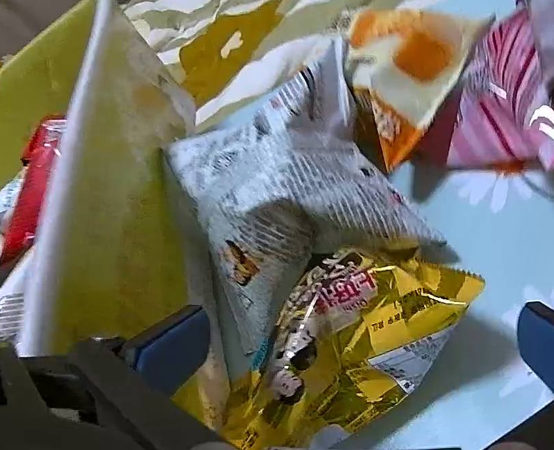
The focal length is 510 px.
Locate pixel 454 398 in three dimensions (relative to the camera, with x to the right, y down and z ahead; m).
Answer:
(0.069, 0.072, 0.187)

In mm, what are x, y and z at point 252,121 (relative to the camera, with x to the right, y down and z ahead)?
(-12, -46, 222)

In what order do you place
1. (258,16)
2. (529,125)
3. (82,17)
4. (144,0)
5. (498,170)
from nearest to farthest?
(529,125) < (498,170) < (82,17) < (258,16) < (144,0)

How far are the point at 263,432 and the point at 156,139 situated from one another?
170mm

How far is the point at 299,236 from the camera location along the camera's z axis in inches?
8.33

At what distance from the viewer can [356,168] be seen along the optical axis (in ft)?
0.690

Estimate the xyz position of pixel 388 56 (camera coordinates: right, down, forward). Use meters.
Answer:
(0.052, -0.081, 0.230)

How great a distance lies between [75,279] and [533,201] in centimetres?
19.1

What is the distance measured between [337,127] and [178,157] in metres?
0.085

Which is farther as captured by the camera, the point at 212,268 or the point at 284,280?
the point at 212,268

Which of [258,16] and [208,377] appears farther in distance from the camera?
[258,16]

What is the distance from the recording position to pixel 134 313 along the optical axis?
0.188 metres

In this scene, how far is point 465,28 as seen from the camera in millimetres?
230

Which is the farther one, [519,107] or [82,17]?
[82,17]

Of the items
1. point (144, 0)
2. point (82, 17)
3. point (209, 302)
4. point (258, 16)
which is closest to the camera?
point (209, 302)

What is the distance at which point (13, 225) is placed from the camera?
0.267m

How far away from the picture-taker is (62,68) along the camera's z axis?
0.344 meters

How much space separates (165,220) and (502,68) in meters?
0.173

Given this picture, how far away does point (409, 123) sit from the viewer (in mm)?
229

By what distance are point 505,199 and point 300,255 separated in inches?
3.84

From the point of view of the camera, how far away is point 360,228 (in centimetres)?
19.9

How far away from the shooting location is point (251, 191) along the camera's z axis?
203 mm

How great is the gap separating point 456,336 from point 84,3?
1.030 ft
